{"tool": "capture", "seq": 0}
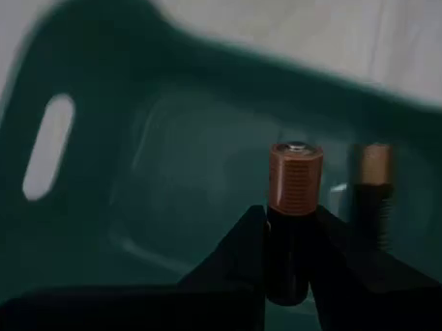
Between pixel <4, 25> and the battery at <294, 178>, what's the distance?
15.7 cm
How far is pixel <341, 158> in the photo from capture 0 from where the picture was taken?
13.3 cm
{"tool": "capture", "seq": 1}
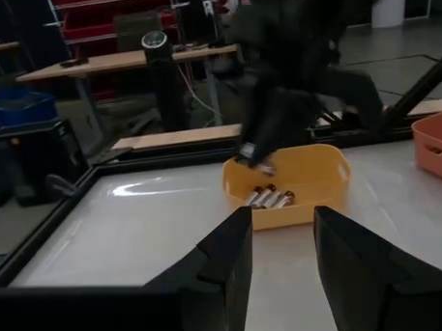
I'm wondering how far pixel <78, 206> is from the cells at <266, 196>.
30.1 cm
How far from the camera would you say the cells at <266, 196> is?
41.5 cm
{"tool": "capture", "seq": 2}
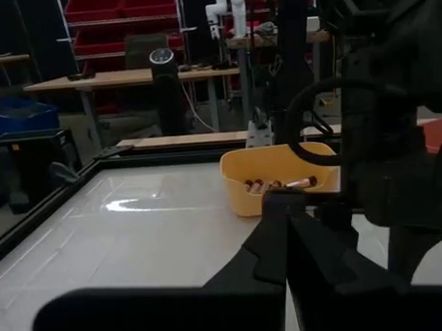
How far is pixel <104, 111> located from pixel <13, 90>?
85.2 cm
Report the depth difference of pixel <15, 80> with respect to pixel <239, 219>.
331.0 cm
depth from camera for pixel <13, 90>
334.7 cm
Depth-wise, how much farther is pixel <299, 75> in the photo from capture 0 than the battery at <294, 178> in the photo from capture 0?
5.1 cm
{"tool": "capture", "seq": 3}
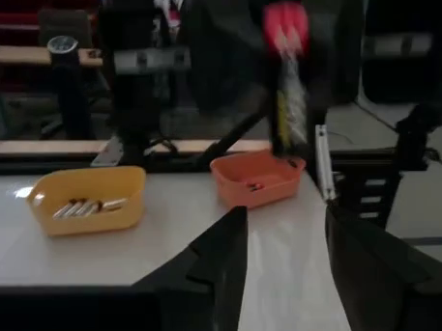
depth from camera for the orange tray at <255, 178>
60.5 cm
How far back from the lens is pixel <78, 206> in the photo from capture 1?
51.6 cm
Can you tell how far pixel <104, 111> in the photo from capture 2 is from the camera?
351.3 cm
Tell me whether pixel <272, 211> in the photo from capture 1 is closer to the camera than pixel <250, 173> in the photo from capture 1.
Yes
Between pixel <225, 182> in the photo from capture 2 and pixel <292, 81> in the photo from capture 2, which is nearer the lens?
Pixel <225, 182> in the photo from capture 2
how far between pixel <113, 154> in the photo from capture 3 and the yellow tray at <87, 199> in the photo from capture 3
16.8 cm
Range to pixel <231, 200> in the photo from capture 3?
51.5 cm
